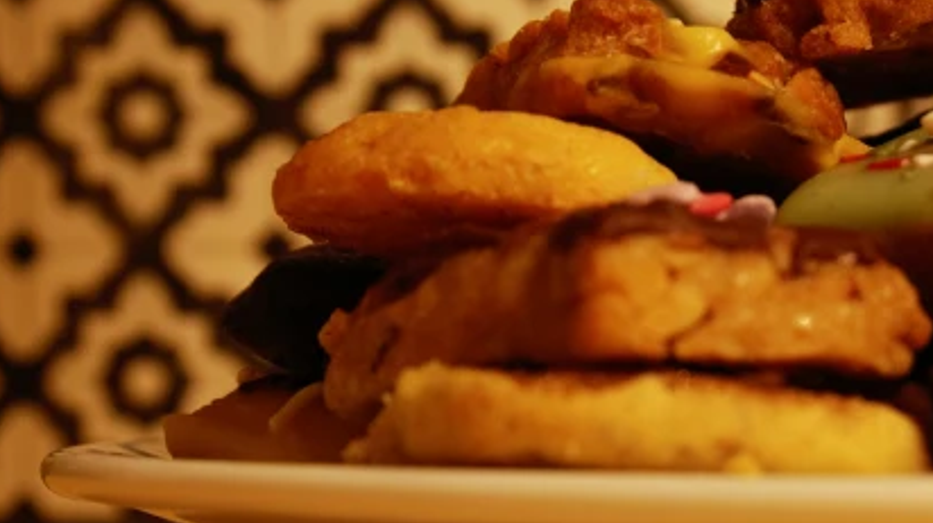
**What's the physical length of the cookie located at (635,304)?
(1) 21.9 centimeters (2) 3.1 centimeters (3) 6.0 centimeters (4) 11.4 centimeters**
3

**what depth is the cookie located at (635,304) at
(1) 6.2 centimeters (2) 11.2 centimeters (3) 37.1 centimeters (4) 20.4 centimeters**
3

